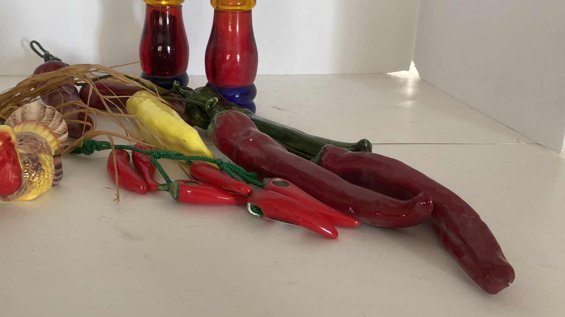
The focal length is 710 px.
(1) Width of the yellow ceramic pepper at (165, 125) please.
Solution: A grasp on the yellow ceramic pepper at (165, 125) requires a jaw opening of about 0.040 meters.
